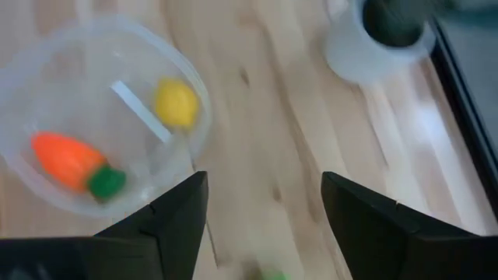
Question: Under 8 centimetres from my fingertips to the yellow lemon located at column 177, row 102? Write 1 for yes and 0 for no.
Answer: 0

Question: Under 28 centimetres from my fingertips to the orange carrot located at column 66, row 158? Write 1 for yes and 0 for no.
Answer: 1

